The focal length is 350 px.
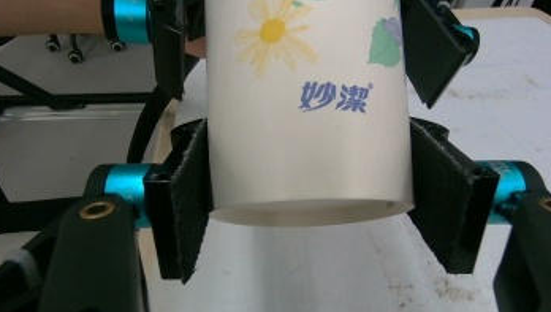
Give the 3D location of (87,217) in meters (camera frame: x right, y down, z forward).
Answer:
(-0.035, 0.012, 0.065)

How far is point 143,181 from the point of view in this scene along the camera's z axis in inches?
2.91

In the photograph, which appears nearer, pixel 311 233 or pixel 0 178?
pixel 311 233

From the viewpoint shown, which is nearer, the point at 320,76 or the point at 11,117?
the point at 320,76

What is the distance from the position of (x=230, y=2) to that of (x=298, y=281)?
0.540ft

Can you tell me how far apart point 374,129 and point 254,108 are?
0.092ft

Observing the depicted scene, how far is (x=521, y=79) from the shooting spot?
0.373 metres

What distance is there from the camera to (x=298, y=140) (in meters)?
0.075

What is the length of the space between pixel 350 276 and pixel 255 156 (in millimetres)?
156

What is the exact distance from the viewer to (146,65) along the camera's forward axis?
1838mm

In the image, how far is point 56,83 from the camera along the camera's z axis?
1.719m

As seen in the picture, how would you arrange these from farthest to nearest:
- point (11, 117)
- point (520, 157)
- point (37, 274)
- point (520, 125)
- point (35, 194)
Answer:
1. point (11, 117)
2. point (35, 194)
3. point (520, 125)
4. point (520, 157)
5. point (37, 274)

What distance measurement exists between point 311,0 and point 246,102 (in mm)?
28

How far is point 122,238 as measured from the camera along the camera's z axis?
0.200 feet

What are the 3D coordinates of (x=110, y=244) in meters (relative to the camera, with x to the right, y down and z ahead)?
(-0.029, 0.015, 0.060)

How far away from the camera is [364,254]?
21.6 cm

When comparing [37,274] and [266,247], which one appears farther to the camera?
[266,247]

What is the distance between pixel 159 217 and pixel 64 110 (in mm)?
1761

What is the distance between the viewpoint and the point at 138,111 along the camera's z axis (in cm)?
153.9

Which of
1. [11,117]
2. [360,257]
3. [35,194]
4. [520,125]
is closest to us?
[360,257]

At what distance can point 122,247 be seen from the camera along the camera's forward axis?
59 mm

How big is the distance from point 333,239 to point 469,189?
6.31 inches

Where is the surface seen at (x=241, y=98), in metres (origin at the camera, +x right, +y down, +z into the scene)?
(-0.008, -0.014, 0.082)
